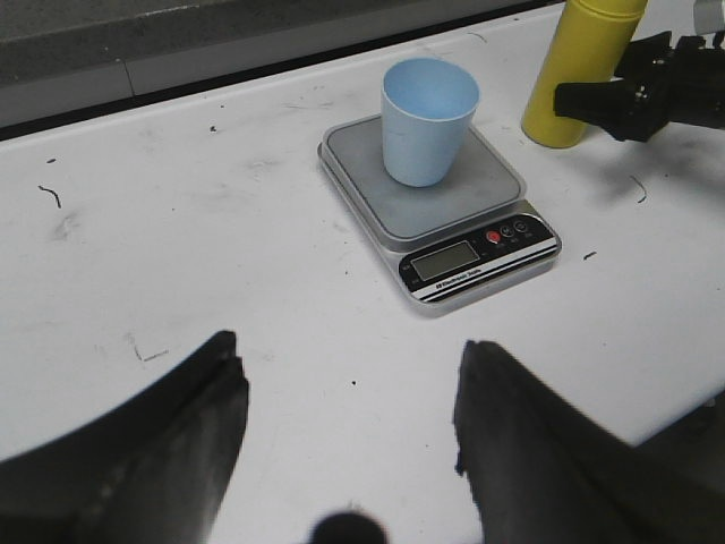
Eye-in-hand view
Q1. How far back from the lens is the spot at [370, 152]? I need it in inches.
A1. 19.4 inches

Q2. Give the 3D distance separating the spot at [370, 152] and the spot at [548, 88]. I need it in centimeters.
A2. 18.8 centimeters

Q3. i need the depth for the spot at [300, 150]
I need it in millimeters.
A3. 545 millimeters

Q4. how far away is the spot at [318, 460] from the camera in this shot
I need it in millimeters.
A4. 363 millimeters

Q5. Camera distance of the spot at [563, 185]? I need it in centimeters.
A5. 53.9 centimeters

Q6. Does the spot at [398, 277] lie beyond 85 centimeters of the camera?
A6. nope

